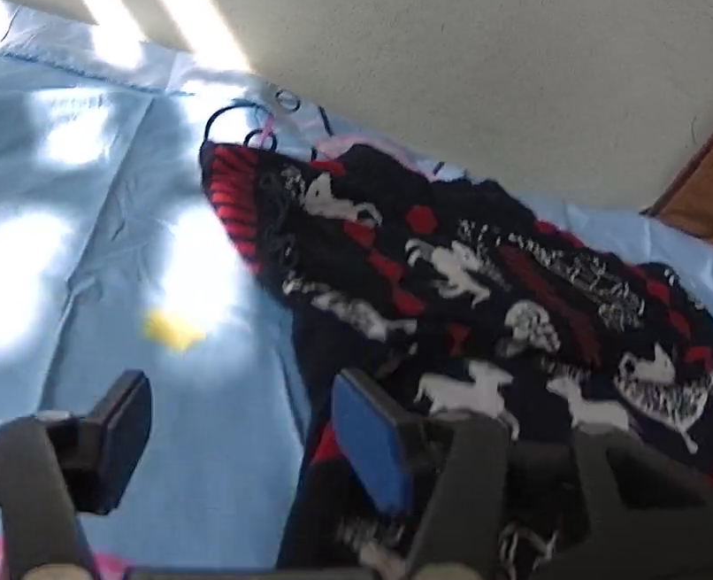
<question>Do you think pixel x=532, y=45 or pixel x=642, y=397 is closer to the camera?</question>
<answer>pixel x=642, y=397</answer>
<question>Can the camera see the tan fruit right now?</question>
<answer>no</answer>
